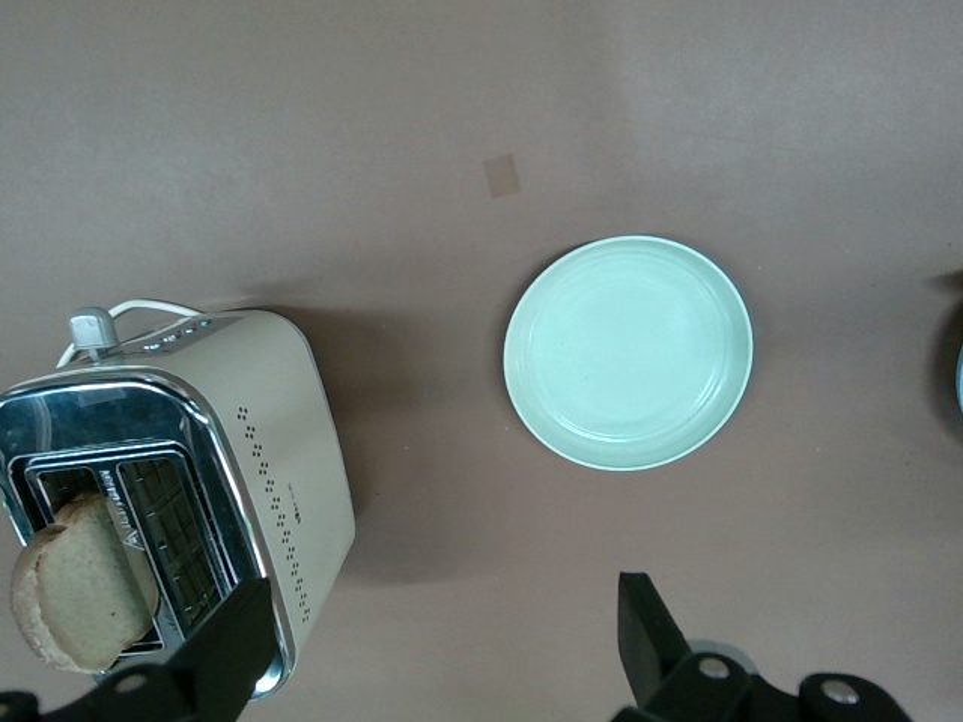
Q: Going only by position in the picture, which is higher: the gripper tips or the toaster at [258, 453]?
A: the toaster at [258, 453]
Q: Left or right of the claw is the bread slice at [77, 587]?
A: left
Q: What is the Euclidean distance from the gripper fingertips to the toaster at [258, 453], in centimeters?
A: 25.2
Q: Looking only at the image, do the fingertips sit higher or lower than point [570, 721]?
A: higher
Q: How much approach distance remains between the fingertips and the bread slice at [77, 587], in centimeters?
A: 17.8
